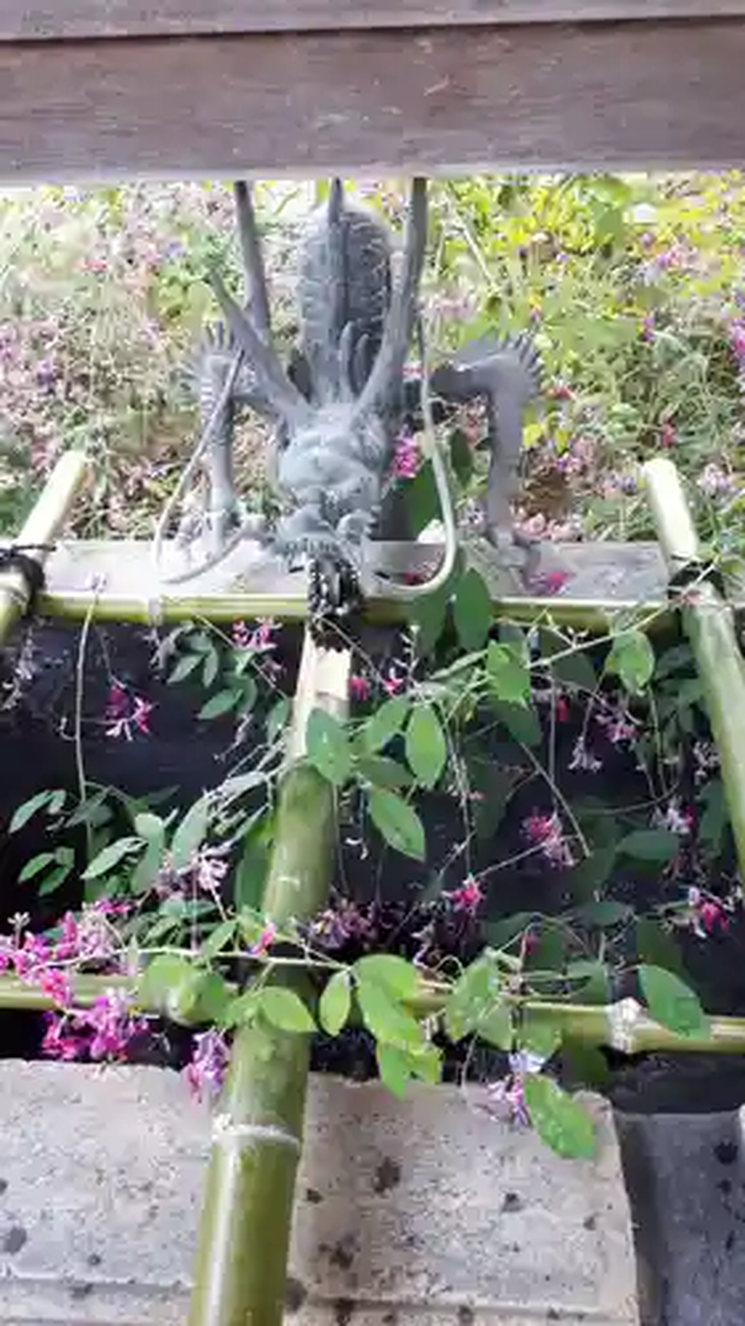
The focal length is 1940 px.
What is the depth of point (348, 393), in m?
1.937
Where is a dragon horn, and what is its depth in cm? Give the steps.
Position in the image: (399, 306)
Opposite edges: (377, 409), (425, 181)
Apparent size = √((425 - 377)² + (409 - 181)²) = 233 px
Real size ≈ 22.6 cm
Distance from the camera = focal length · real size / apparent size = 1940 · 22.6 / 233 = 188.2 cm
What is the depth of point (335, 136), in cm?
139.4
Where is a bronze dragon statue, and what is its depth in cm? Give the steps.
Position in the image: (348, 401)
Opposite edges: (332, 184), (359, 598)
Apparent size = √((359 - 332)² + (598 - 184)²) = 415 px
Real size ≈ 41.2 cm
Distance from the camera = focal length · real size / apparent size = 1940 · 41.2 / 415 = 192.6 cm
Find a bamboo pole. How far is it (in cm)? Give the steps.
Position in the image: (375, 611)
Opposite edges: (41, 605), (672, 611)
Apparent size = √((672 - 41)² + (611 - 605)²) = 631 px
Real size ≈ 64.3 cm
Distance from the camera = focal length · real size / apparent size = 1940 · 64.3 / 631 = 197.7 cm
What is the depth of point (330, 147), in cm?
139.8
